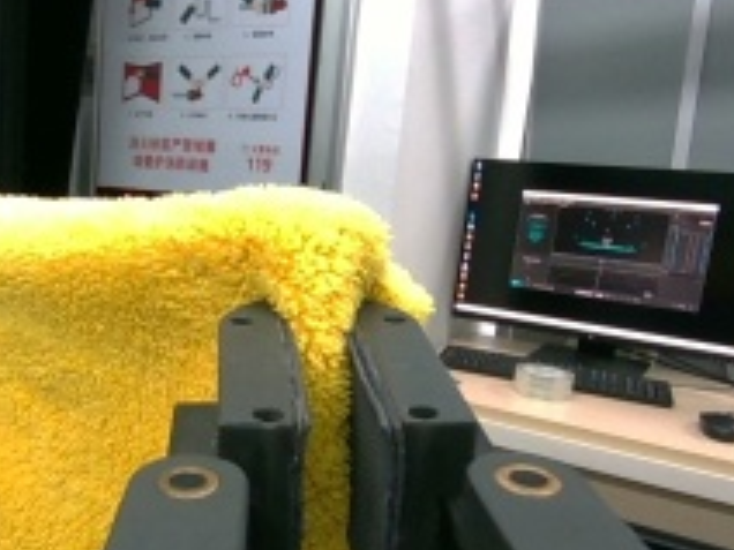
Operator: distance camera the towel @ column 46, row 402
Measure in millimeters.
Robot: around 133 millimeters
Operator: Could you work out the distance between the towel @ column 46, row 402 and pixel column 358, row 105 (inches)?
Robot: around 51.3 inches
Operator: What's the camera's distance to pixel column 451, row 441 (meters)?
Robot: around 0.078 meters
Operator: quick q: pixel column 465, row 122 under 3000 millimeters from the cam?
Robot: yes
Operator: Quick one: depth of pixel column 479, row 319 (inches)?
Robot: around 69.8 inches
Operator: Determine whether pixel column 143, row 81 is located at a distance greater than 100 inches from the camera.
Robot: no
